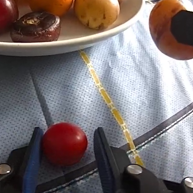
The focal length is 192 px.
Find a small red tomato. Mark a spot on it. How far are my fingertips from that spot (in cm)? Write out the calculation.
Where the fingertips would meet: at (68, 137), depth ≈ 13.1 cm
Small red tomato: at (65, 143), depth ≈ 10.8 cm
Ahead = object depth − fingertip depth = 10.8 − 13.1 = -2.3 cm
Right of the fingertips ≈ -0.2 cm
Down from the fingertips ≈ -0.2 cm
Total distance = √(ahead² + right² + down²) = √((-2.3)² + (-0.2)² + (-0.2)²) = 2.3 cm
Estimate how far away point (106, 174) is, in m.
0.082
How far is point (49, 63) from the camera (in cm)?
16.5
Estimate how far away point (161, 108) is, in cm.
15.2
